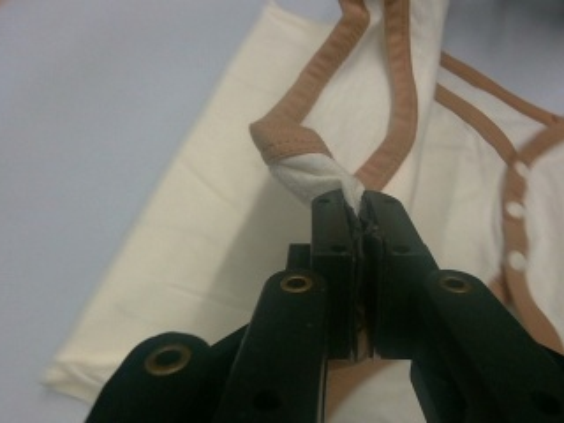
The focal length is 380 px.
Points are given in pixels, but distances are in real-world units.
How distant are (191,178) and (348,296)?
0.559 ft

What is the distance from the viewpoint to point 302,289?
0.072m

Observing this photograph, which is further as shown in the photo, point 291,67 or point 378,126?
point 291,67

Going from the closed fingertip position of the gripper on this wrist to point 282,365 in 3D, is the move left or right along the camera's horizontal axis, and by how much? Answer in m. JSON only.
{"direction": "left", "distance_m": 0.020}

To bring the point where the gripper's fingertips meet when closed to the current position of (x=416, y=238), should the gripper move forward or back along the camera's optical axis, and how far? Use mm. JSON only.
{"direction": "back", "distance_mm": 27}

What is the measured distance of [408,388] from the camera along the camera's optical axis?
155mm

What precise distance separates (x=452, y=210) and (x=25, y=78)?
32.5 centimetres

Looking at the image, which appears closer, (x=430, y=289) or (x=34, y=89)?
(x=430, y=289)

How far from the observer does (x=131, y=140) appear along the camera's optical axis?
0.258 m

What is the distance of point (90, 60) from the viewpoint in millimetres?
312

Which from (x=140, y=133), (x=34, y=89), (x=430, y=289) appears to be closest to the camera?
(x=430, y=289)

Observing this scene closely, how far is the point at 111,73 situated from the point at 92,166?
0.091 m

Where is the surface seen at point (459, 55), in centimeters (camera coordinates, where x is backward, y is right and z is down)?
(-25.5, 12.3, -10.9)

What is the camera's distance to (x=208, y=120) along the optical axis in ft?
0.843

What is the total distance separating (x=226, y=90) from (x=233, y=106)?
0.058 feet

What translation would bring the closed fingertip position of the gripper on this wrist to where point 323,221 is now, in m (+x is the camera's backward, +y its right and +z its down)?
(0.017, -0.010, -0.005)

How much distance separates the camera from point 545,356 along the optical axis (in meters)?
0.052

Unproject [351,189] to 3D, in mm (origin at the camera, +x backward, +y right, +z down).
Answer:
(-119, 22, -7)

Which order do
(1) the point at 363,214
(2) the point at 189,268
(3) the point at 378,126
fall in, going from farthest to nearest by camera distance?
1. (2) the point at 189,268
2. (3) the point at 378,126
3. (1) the point at 363,214

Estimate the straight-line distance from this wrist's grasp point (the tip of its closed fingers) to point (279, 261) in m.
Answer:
0.087

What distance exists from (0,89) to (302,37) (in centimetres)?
23.1

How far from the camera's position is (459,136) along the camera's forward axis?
0.218 metres

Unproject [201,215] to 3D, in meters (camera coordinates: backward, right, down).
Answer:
(-0.218, -0.044, 0.002)

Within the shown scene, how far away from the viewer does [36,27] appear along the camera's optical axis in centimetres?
35.0

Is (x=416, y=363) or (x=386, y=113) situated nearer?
(x=416, y=363)

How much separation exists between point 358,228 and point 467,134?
0.515 ft

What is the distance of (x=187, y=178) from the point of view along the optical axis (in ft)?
0.765
